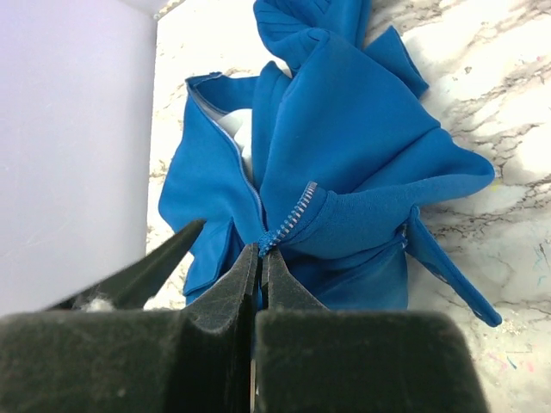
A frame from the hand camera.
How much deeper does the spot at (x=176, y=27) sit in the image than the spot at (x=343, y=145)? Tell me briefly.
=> 413 mm more distance.
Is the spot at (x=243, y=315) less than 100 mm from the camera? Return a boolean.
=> true
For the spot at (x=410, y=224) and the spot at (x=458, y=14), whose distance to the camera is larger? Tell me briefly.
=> My answer is the spot at (x=458, y=14).
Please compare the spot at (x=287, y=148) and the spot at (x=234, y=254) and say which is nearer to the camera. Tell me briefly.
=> The spot at (x=287, y=148) is the nearer one.
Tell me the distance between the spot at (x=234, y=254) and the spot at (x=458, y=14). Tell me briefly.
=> About 351 mm, straight-line.
